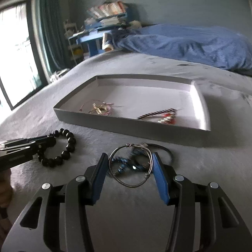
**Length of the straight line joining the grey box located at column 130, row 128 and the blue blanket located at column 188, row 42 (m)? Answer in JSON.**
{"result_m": 0.936}

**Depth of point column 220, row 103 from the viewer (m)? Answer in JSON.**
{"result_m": 0.237}

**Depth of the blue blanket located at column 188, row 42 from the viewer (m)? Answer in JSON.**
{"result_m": 0.659}

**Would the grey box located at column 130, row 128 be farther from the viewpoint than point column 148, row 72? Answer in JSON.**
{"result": false}

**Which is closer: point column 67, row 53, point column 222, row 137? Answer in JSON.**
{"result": "point column 222, row 137"}

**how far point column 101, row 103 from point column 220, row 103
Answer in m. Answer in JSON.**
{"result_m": 0.306}

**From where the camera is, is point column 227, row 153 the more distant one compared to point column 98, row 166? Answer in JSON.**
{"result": true}

